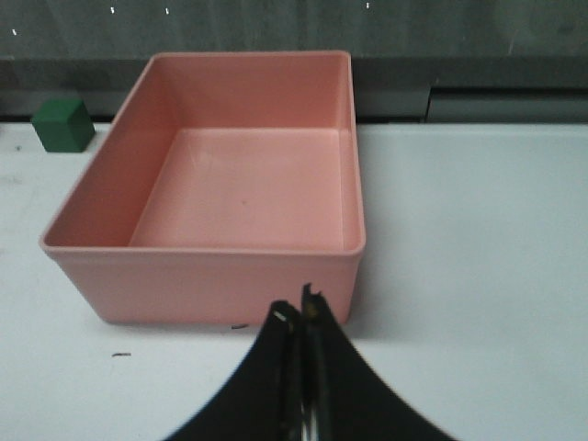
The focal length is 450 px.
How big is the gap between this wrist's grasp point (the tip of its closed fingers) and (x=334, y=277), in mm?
220

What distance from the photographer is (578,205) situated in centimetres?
48.5

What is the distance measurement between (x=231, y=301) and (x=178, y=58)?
1.066 feet

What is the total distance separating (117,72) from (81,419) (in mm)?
415

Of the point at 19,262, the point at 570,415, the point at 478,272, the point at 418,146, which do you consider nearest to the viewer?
the point at 570,415

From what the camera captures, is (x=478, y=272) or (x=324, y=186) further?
(x=324, y=186)

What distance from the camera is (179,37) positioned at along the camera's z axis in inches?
23.93

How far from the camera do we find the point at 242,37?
0.601 metres

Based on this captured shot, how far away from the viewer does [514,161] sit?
54.2 cm

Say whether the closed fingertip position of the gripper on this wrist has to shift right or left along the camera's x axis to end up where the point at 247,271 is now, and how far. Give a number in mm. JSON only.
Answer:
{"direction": "left", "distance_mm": 35}

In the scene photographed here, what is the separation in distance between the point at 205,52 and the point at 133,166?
0.569 ft

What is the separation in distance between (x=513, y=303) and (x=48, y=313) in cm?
41.3

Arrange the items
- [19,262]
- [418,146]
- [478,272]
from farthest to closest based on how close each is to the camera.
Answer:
[418,146] > [19,262] > [478,272]

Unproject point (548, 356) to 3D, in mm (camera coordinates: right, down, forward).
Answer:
(204, 116, 361)

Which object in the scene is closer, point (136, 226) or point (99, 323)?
point (99, 323)

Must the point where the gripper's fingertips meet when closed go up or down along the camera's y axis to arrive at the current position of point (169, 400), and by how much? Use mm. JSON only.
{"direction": "down", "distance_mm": 113}

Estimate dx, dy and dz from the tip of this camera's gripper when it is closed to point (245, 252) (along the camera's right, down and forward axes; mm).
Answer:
(-35, -2, 203)

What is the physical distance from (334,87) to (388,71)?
6.8 cm

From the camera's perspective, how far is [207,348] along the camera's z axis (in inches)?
14.90

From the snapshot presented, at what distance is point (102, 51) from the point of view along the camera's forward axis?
0.584 metres

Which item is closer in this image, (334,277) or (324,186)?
(334,277)

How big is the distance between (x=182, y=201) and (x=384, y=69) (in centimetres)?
29.0

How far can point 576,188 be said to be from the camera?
0.503m

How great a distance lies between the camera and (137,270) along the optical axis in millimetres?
340

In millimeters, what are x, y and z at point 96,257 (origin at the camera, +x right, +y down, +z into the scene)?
(-141, 35, 331)

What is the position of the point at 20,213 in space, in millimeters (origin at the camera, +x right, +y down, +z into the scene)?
(-303, 4, 512)

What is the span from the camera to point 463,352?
36.7 centimetres
